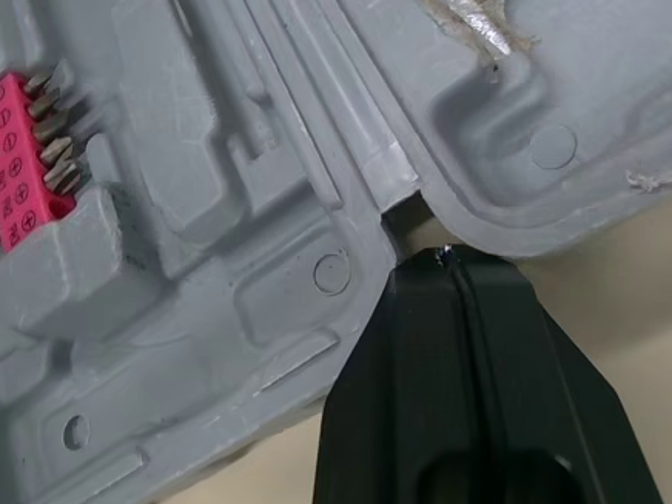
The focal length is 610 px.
The surface at (387, 201) lies at roughly 10 cm from the camera.
The camera depth at the surface at (182, 375) is 13 cm.
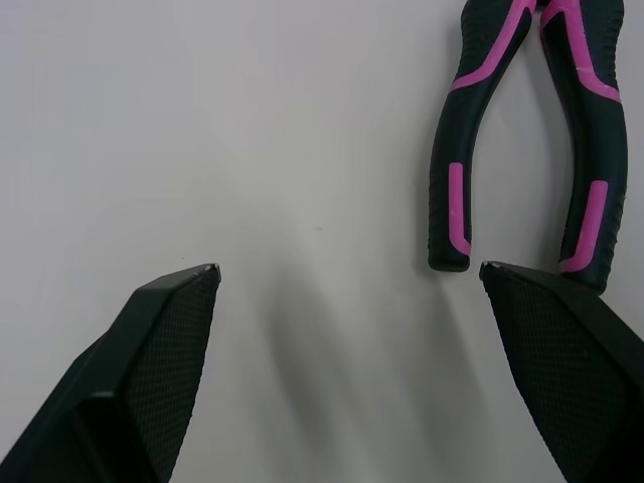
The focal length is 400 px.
The surface at (345, 356) lies at roughly 13 cm from the camera.
The camera depth at the surface at (334, 262) is 14 cm.
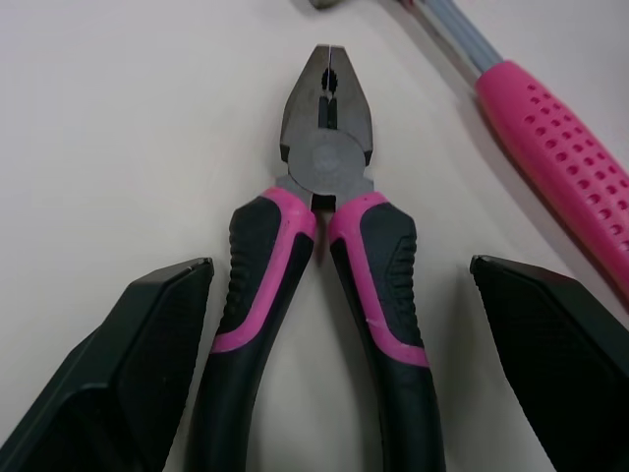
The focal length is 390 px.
The surface at (373, 354) lies at roughly 8 cm from the camera.
The camera depth at the surface at (508, 157) is 12 cm.
